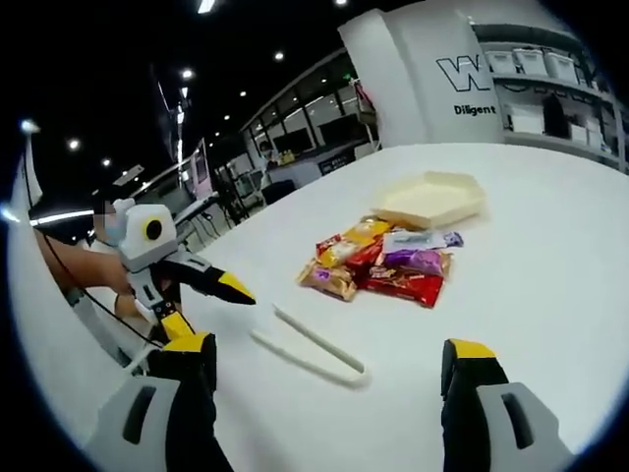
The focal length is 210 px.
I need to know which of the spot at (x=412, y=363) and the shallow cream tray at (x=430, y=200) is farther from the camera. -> The shallow cream tray at (x=430, y=200).
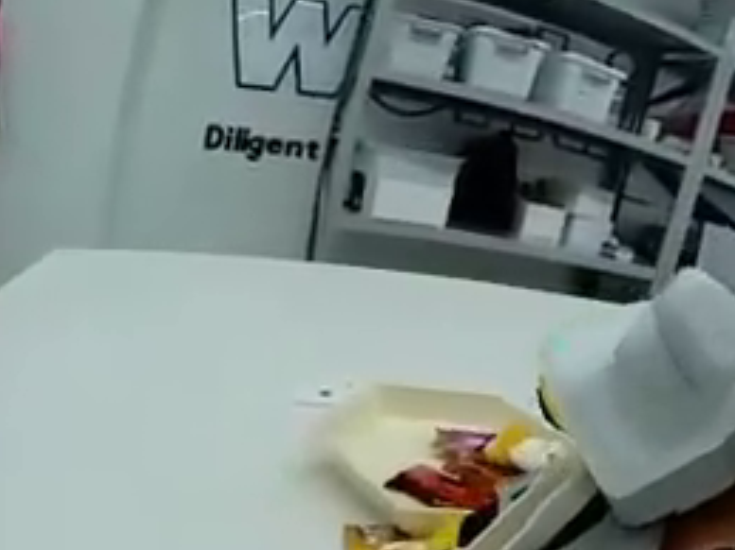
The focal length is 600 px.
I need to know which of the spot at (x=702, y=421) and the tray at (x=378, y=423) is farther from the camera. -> The tray at (x=378, y=423).
